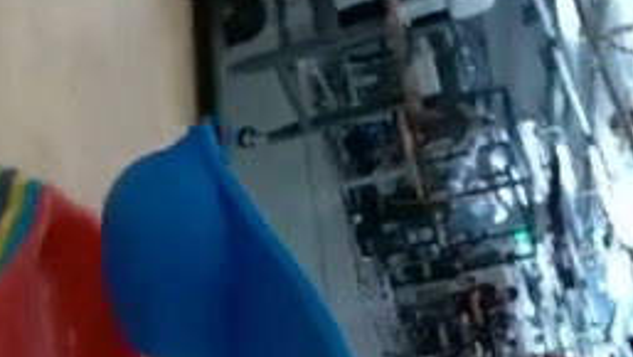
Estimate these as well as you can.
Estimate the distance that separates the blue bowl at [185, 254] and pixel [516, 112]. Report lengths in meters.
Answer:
4.650 m
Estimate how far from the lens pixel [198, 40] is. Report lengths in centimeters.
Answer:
61.4 cm
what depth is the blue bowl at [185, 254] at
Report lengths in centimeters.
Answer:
12.6 cm
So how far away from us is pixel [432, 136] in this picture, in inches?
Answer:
179.7 in
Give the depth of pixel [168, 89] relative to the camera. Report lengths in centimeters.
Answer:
51.7 cm
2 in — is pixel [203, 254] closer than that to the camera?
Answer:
no
